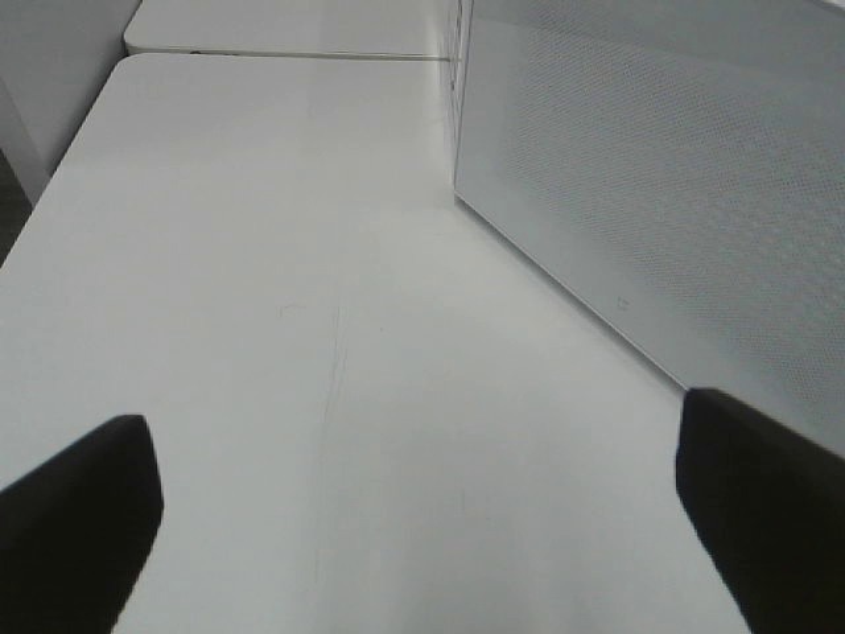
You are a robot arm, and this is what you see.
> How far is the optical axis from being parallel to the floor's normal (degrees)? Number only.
40
